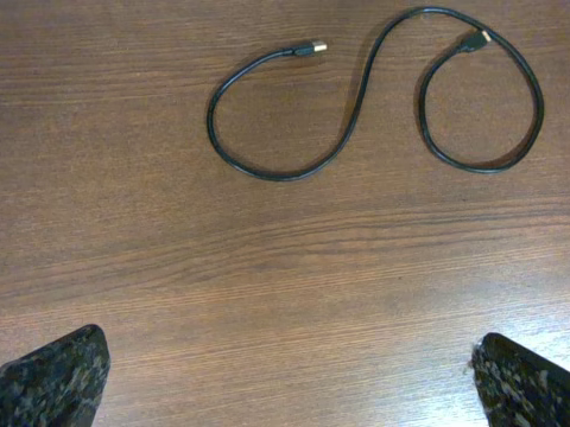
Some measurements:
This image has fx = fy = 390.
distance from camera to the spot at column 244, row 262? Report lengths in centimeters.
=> 34.4 centimeters.
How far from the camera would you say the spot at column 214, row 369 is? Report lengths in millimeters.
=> 336 millimeters.
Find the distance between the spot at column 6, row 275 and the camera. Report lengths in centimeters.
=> 33.2 centimeters.
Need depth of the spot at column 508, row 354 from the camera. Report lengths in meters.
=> 0.081 meters.
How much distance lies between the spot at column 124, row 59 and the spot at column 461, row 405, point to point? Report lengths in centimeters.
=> 44.0 centimeters.
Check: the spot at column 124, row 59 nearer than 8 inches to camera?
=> No.
